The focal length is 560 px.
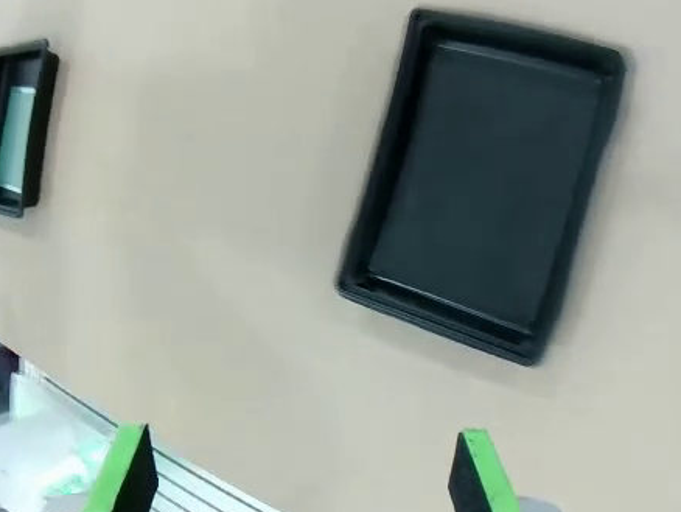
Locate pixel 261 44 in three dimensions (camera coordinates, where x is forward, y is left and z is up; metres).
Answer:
(0.406, 0.058, 0.164)

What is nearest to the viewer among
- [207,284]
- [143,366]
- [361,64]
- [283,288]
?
[361,64]

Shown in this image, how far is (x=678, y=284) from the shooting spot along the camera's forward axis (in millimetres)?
293

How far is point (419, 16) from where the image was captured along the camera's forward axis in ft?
1.060

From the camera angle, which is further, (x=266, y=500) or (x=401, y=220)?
(x=266, y=500)

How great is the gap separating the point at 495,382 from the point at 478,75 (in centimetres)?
19.6

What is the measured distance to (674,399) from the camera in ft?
0.968

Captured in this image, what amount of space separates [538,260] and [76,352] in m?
0.442

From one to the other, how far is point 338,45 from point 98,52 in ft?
0.862

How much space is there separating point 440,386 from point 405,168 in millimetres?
146

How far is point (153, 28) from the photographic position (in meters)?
0.455

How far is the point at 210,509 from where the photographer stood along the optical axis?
0.625m

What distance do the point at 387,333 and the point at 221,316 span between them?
140mm

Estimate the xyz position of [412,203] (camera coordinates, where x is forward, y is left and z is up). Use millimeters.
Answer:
(360, -47, 35)

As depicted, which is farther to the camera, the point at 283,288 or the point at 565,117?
the point at 283,288

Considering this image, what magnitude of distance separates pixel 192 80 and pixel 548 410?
1.213 feet

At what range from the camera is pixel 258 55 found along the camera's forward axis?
0.408 m

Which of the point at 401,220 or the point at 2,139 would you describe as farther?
the point at 2,139

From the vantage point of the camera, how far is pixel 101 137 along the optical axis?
487 mm

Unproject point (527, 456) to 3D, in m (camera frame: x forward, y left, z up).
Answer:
(0.336, -0.125, -0.130)

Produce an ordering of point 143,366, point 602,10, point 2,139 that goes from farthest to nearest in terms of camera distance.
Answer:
point 2,139, point 143,366, point 602,10

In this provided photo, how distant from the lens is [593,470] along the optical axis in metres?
0.317

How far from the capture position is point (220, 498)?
61.8 centimetres
